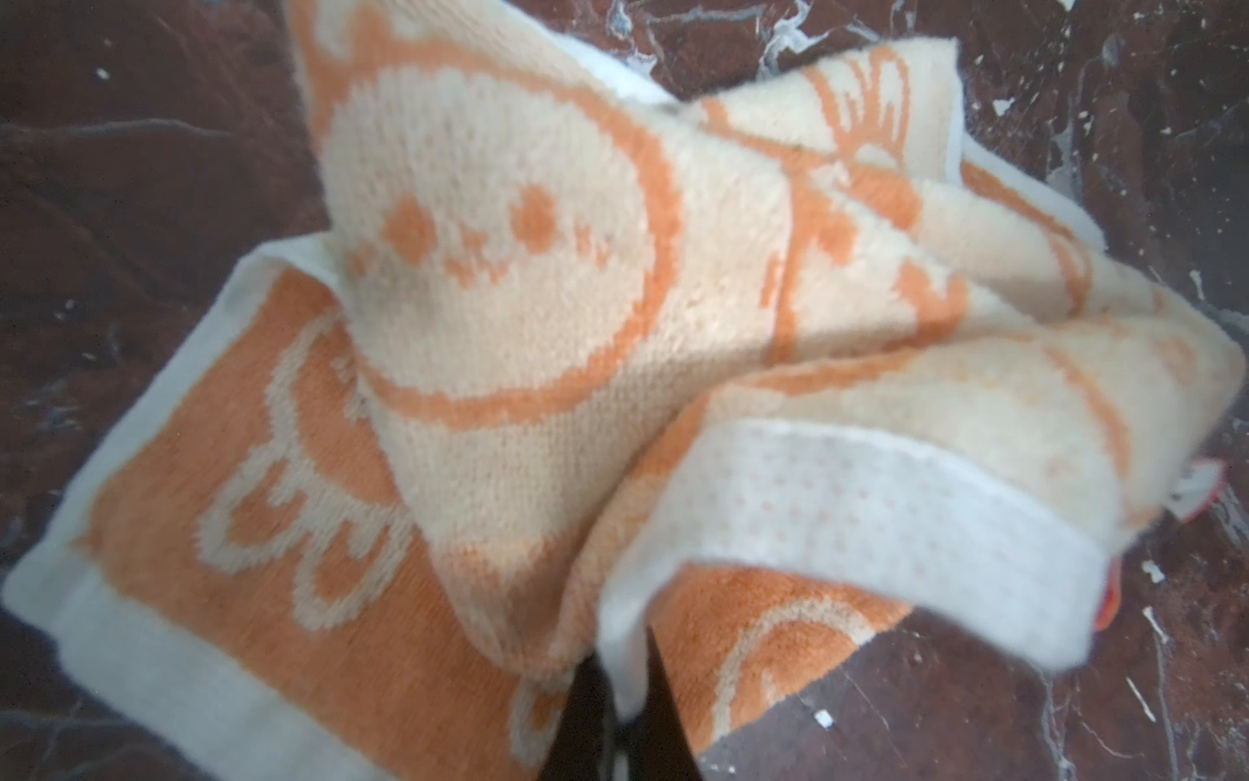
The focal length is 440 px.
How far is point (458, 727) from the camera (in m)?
0.089
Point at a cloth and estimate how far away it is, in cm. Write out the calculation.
Location: (322, 543)
Opposite edges: (623, 68), (623, 712)
Apparent size = 712 − 68 = 644 px
Actual size ≈ 12.8 cm
Distance from the camera = focal length × actual size ÷ apparent size = 440 × 12.8 ÷ 644 = 8.7 cm
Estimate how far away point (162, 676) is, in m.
0.083
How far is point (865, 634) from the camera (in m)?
0.104
